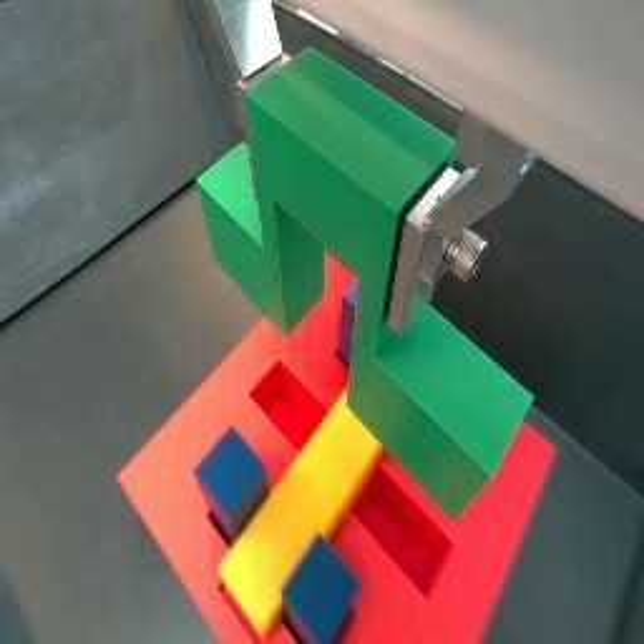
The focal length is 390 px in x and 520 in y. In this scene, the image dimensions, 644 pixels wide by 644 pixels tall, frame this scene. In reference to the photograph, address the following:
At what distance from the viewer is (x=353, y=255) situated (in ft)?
0.429

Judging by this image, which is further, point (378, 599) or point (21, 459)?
point (21, 459)

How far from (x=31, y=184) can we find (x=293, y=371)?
0.324 metres

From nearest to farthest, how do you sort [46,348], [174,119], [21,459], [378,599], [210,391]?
1. [378,599]
2. [210,391]
3. [21,459]
4. [46,348]
5. [174,119]

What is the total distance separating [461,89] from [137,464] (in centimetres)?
28.2

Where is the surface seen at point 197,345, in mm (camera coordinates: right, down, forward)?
(-117, 18, 392)

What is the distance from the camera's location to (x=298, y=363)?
324 mm

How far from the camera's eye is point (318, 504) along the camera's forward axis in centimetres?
24.4

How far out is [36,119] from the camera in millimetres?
413

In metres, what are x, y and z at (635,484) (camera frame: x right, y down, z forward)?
(0.275, 0.105, 0.334)

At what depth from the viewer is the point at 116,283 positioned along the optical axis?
1.397ft

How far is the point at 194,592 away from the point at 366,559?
0.110 metres

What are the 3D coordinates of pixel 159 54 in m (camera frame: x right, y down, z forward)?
(-0.192, -0.249, 0.482)

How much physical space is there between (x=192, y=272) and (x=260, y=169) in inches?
12.11

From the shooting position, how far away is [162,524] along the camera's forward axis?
0.263 metres

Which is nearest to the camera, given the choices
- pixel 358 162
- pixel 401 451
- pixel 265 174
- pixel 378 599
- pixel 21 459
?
pixel 358 162

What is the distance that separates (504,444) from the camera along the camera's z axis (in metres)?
0.138

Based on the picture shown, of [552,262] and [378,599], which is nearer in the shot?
[378,599]

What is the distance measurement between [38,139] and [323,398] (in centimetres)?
37.0

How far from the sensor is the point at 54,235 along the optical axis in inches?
16.42

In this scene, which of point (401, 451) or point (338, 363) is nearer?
point (401, 451)

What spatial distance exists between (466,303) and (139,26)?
449mm

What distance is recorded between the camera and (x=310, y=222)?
14.1cm
